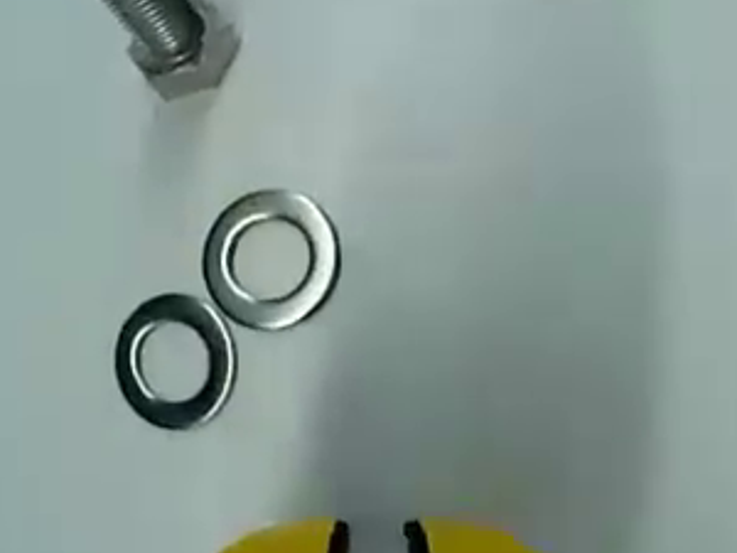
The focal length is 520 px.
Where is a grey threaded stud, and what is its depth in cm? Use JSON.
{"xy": [180, 47], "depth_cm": 13.5}
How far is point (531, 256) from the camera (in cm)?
13.6
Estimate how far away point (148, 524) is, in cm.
13.2
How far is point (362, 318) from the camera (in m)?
0.14
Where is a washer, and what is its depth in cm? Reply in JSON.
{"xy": [269, 205], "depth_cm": 14.1}
